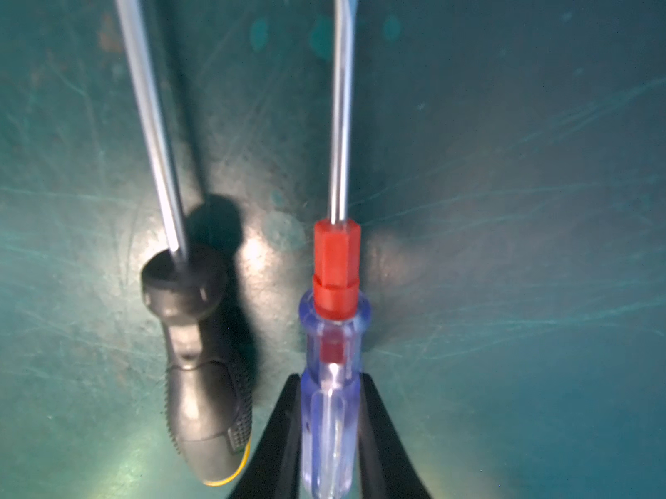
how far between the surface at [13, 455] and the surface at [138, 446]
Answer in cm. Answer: About 7 cm apart.
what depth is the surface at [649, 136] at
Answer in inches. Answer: 3 in from the camera.
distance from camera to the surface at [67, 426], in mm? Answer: Depth: 124 mm.
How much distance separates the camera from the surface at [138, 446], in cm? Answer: It's roughly 13 cm from the lens.
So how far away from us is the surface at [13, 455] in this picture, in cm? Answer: Around 14 cm.
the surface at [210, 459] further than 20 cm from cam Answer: No
